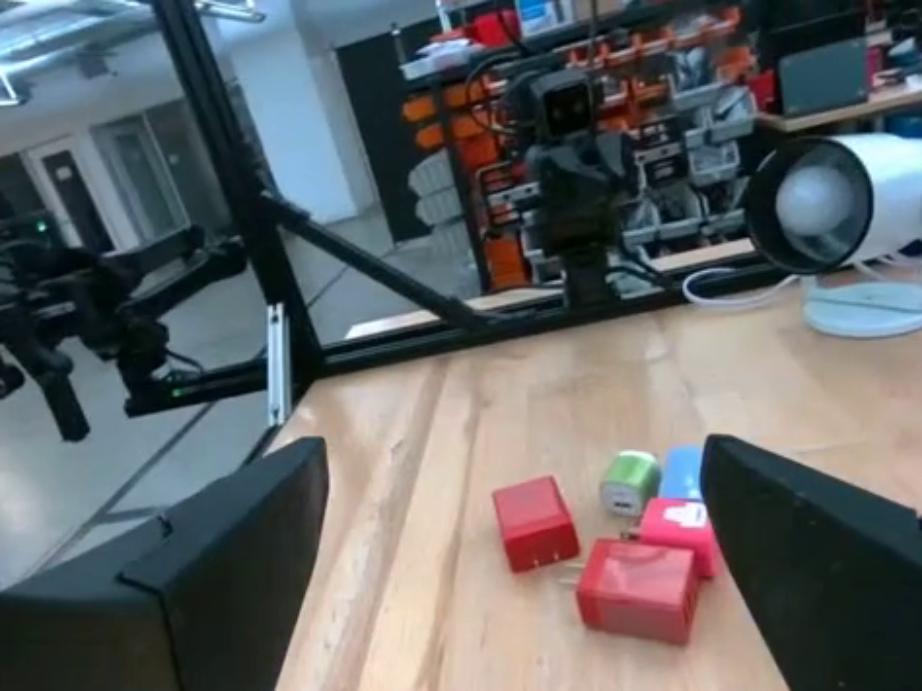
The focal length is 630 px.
> Suppose someone exchanges the positions of the blue block located at (679, 475) and the red block located at (533, 516); where would the red block located at (533, 516) sit relative to the blue block located at (679, 475) in the photo, right or left?
right
> Sweeping the red block located at (533, 516) closer to the blue block located at (679, 475): fingers go on which side of the red block located at (533, 516), left or right, in the camera view?
left
